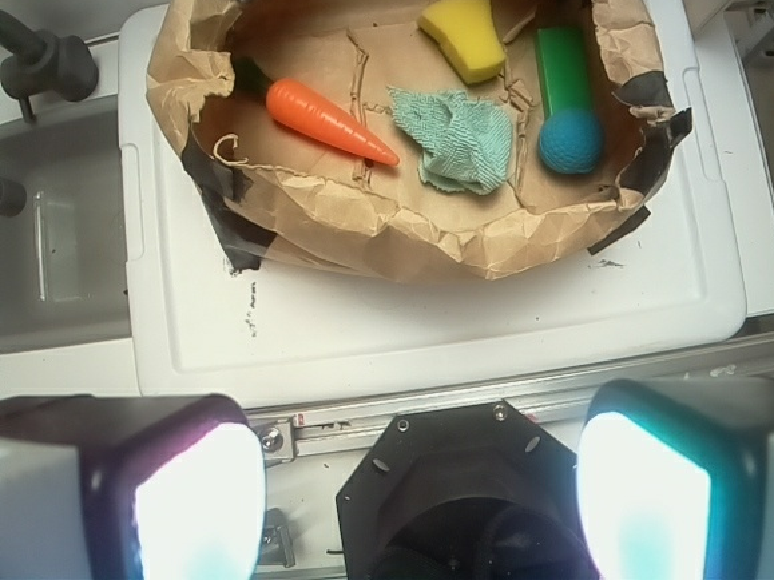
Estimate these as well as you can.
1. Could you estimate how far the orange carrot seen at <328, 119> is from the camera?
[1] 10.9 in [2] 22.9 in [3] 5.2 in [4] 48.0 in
1
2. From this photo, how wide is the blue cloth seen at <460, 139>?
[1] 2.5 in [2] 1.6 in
1
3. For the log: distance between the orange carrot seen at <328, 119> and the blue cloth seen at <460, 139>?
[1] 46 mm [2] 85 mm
2
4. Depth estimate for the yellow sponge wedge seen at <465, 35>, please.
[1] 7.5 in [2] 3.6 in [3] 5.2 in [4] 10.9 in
4
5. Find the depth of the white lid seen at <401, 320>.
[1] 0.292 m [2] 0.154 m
1
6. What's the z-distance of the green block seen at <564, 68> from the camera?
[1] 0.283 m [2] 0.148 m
1
